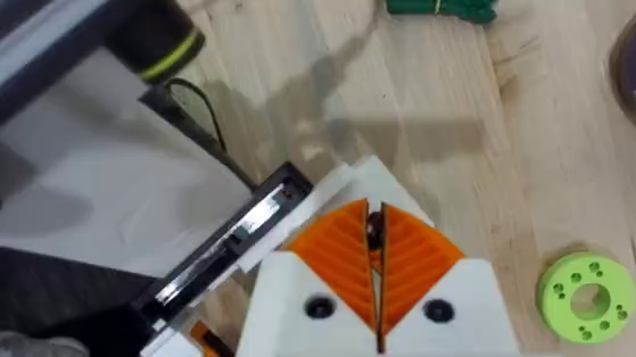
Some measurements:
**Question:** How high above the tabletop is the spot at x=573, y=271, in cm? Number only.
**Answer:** 2.0

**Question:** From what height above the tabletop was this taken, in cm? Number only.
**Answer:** 38.1

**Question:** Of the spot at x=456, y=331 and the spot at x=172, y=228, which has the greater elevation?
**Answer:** spot at x=456, y=331

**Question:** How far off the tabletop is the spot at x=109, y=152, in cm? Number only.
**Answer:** 25.5

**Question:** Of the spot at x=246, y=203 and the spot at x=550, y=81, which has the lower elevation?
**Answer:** spot at x=550, y=81

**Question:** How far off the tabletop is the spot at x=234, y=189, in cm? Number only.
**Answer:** 19.6

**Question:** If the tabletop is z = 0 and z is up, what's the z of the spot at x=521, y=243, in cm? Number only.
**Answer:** 0.0

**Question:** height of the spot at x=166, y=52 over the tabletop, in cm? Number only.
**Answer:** 28.3

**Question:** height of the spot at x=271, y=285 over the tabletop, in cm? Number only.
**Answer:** 28.4

